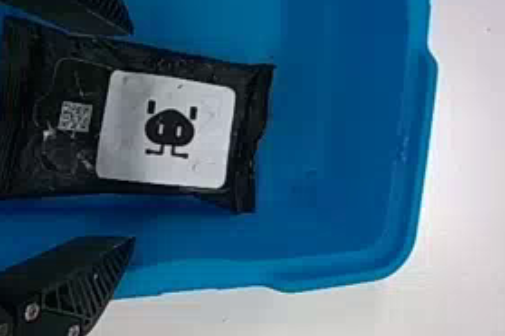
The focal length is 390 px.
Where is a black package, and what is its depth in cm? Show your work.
Location: (129, 118)
Edges: (116, 192), (141, 46)
Apparent size = √((141 - 116)² + (192 - 46)²) = 148 px
Actual size ≈ 7.8 cm
Depth = focal length × actual size / apparent size = 390 × 7.8 / 148 = 20.6 cm
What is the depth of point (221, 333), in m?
0.26
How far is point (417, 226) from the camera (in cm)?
20.9
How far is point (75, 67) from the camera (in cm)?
19.4
